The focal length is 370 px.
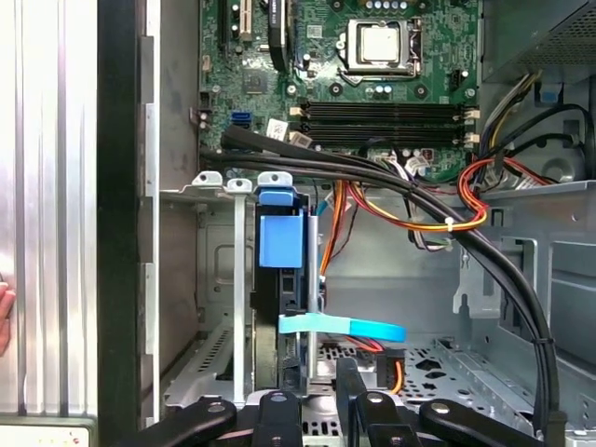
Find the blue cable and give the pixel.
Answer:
(345, 327)

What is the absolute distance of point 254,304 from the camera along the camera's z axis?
190mm

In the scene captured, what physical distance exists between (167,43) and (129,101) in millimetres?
105

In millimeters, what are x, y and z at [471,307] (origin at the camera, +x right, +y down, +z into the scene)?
(135, 62, 285)

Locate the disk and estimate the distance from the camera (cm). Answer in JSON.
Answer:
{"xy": [279, 244], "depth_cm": 18.6}

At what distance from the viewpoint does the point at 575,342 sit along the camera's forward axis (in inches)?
10.46

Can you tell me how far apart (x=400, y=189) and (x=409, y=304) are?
0.428 ft

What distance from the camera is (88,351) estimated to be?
34.8 centimetres

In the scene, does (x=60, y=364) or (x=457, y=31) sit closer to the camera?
(x=457, y=31)

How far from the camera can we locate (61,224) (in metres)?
0.343

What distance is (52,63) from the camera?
0.337 m

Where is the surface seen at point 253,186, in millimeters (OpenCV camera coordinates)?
(-23, -21, 188)

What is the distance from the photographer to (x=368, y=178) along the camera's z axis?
0.865 ft

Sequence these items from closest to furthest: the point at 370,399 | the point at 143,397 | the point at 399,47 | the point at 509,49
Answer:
the point at 370,399
the point at 143,397
the point at 509,49
the point at 399,47

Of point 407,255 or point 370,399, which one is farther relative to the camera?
point 407,255

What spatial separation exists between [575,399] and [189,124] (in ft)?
1.054

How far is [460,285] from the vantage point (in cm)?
28.5

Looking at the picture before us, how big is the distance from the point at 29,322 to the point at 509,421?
1.321 feet

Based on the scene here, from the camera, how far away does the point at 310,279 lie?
19.8 centimetres
